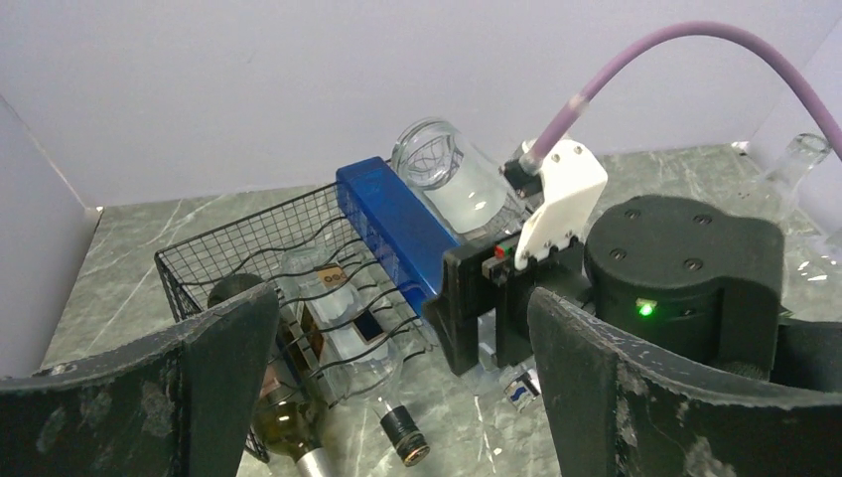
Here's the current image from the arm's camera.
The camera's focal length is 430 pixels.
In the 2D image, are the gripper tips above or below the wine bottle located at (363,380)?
Above.

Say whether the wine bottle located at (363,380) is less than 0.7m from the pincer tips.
Yes.

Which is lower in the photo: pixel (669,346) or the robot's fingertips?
Pixel (669,346).

